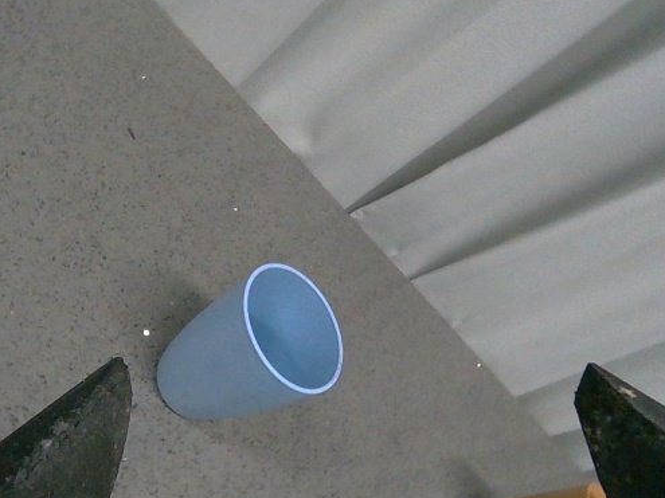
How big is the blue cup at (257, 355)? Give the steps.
Physical size ≈ 11.5 cm
Edge pixels: (180, 415), (327, 302)
Size in the image = √((327 - 180)² + (415 - 302)²) = 185 px
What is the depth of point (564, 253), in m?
0.601
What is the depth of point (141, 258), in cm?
37.8
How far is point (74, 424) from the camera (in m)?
0.080
